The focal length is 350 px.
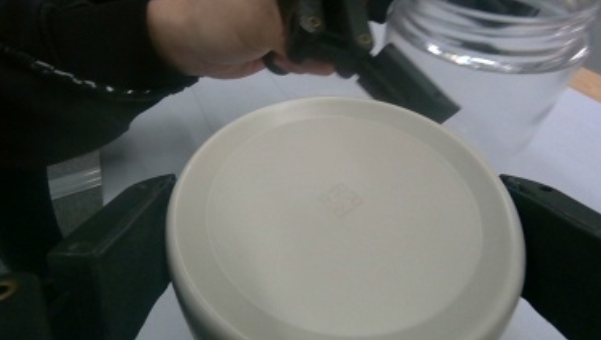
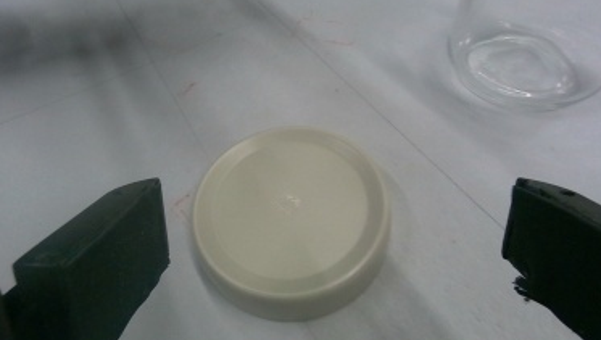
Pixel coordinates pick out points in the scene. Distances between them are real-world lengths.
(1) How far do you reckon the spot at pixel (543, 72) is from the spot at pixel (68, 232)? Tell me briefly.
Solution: Straight line: 24.2 centimeters.
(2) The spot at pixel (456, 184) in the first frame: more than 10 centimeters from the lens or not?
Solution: No
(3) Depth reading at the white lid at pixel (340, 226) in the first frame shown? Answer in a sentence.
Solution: It's about 7.7 centimeters away.
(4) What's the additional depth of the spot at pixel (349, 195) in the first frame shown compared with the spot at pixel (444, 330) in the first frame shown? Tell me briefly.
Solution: 2.0 centimeters behind.
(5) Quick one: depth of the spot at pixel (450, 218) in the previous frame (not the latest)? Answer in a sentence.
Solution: I'd estimate 7.9 centimeters.
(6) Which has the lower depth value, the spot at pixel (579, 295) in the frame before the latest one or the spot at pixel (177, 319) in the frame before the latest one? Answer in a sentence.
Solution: The spot at pixel (579, 295) in the frame before the latest one is nearer the lens.
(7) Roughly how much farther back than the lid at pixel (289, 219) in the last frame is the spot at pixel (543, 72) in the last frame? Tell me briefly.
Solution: Roughly 6.5 centimeters.
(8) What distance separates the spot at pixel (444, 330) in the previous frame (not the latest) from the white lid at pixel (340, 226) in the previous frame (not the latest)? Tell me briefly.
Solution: About 2.8 centimeters.
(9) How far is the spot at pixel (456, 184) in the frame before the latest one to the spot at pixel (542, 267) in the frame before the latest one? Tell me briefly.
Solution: Just about 2.5 centimeters.
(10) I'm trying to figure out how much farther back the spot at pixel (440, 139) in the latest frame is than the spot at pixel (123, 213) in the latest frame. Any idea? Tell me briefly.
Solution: 11.1 centimeters.
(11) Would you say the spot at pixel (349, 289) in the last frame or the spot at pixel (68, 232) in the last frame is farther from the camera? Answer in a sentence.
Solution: It's the spot at pixel (349, 289) in the last frame.
